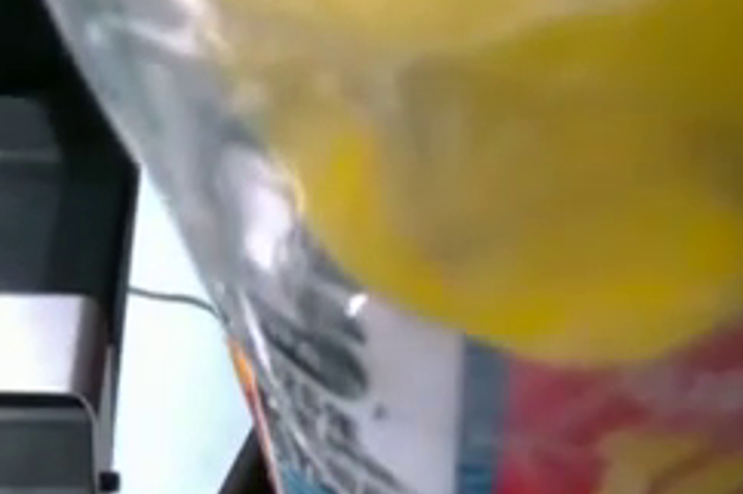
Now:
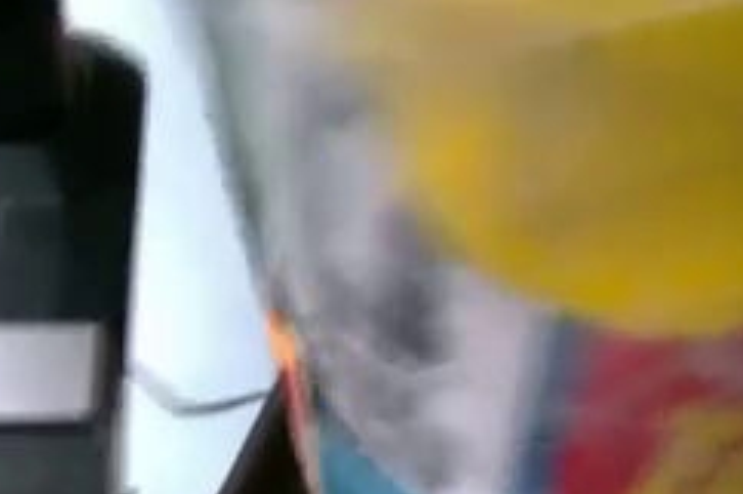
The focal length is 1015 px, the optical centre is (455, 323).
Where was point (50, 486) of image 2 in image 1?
[28, 463]
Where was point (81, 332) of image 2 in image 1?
[66, 304]
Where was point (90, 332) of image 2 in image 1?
[76, 304]
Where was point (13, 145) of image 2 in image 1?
[10, 94]
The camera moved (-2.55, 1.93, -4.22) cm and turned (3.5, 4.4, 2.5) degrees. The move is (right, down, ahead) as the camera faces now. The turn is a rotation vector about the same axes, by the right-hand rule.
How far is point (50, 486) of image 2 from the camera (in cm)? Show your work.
Same point in image 1: (28, 463)
Lens distortion: small
Corrected for the turn = (28, 463) rotated by (-3.5, -4.4, -2.5) degrees = (-64, 554)
Disparity in x = -64 - 50 = -114 px
Pixels from centre = -64 - 455 = -519 px
Depth = (focal length * move right - pixels from centre * move ahead) / disparity = (1015 * (-2.55) - (-519) * (-4.22)) / (-114) = (-2588.25 - 2190.18) / (-114) = -4778.43 / (-114) = 41.9 cm
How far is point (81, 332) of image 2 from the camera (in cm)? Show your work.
Same point in image 1: (66, 304)
Lens distortion: small
Corrected for the turn = (66, 304) rotated by (-3.5, -4.4, -2.5) degrees = (-26, 386)
Disparity in x = -26 - 81 = -107 px
Pixels from centre = -26 - 455 = -481 px
Depth = (focal length * move right - pixels from centre * move ahead) / disparity = (1015 * (-2.55) - (-481) * (-4.22)) / (-107) = (-2588.25 - 2029.82) / (-107) = -4618.07 / (-107) = 43.2 cm
